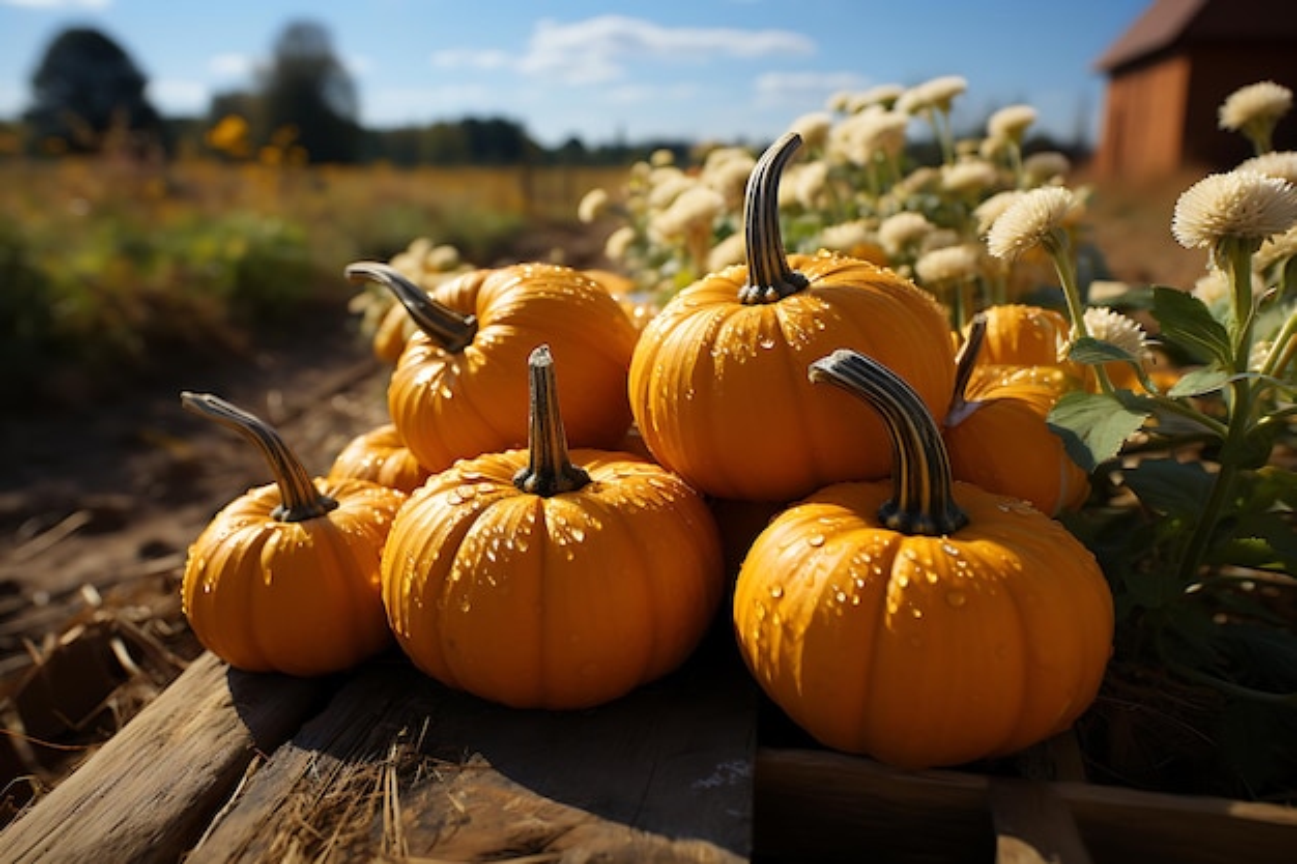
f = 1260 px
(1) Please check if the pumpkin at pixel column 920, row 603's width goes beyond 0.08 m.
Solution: Yes.
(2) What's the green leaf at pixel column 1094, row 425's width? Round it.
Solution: About 0.04 m, judging by the image.
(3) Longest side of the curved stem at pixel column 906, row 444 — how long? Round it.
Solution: It measures roughly 0.09 m.
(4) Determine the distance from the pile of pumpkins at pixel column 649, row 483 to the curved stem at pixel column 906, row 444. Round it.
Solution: Close to 0.13 m.
